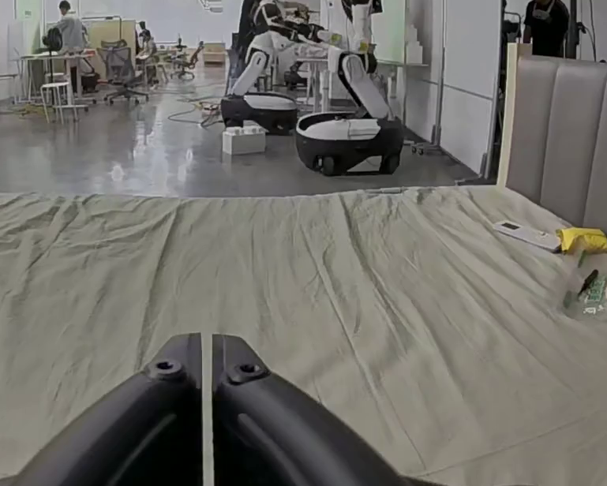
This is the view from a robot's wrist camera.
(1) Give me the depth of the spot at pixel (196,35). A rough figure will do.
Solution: 6.3 meters.
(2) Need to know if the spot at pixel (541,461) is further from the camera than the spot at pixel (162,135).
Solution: No.
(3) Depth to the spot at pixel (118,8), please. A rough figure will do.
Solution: 5.9 meters.
